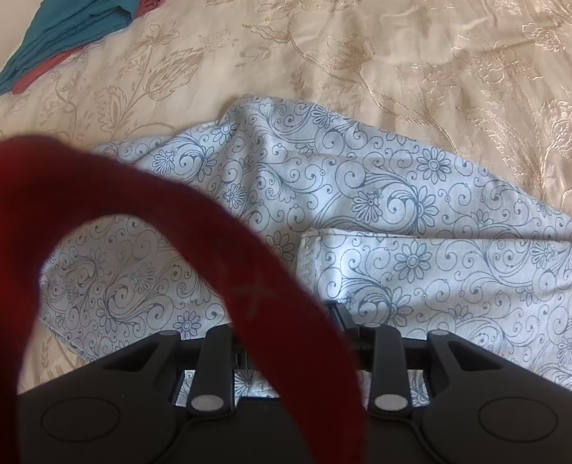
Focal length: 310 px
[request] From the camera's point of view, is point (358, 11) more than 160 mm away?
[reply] yes
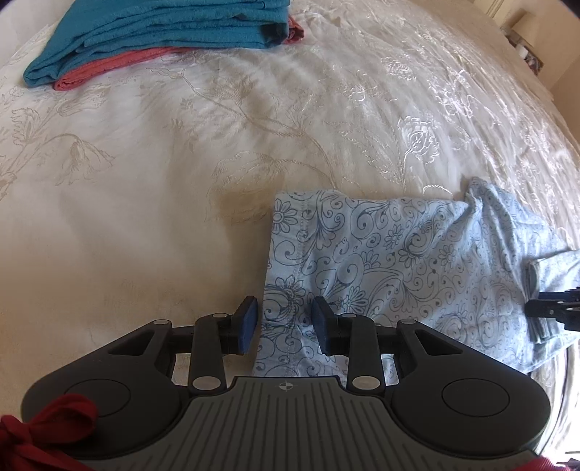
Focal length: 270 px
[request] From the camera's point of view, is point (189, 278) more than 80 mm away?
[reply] yes
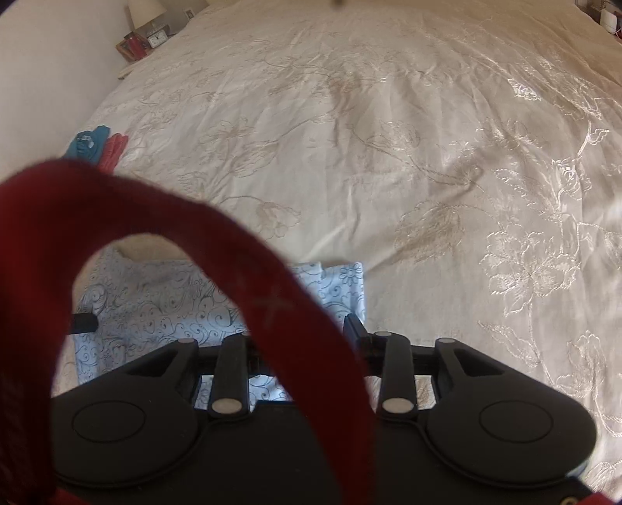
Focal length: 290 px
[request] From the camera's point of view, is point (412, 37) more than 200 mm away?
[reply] yes
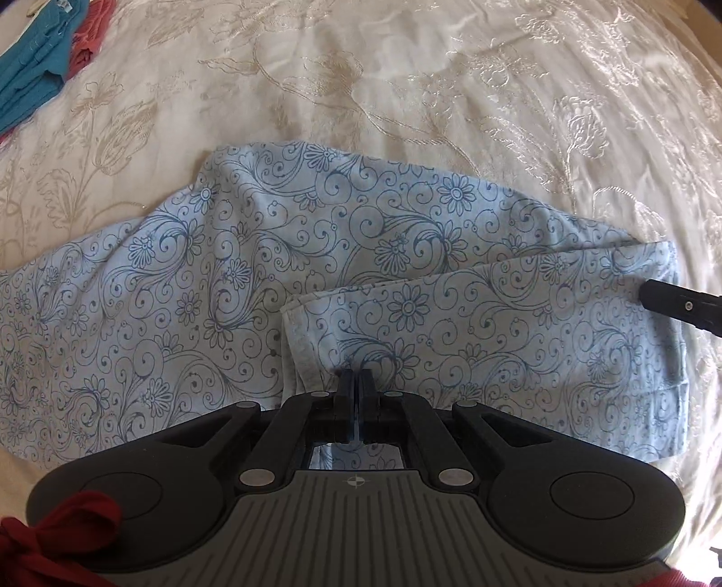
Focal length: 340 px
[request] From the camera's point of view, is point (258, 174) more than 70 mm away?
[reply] yes
